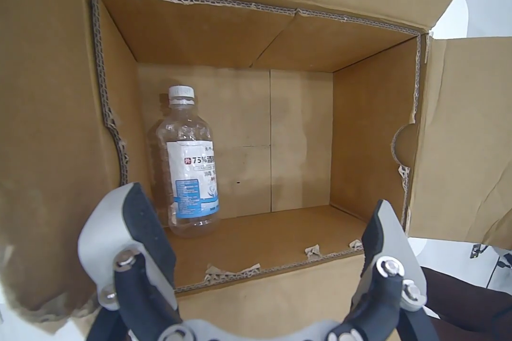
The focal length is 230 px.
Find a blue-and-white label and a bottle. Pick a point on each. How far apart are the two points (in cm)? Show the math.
Blue-and-white label: at (192, 158), depth ≈ 26.1 cm
Bottle: at (185, 137), depth ≈ 25.7 cm
Offset in the image plane ≈ 2.4 cm
Depth offset = 26.1 - 25.7 = 0.4 cm
Total distance = √(offset in the image plane² + depth offset²) = √(2.4² + 0.4²) = 2.4 cm
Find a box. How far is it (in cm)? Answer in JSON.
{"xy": [331, 102], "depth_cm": 38.0}
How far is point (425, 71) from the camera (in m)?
0.229
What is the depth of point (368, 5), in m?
0.189
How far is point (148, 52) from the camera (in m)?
0.240
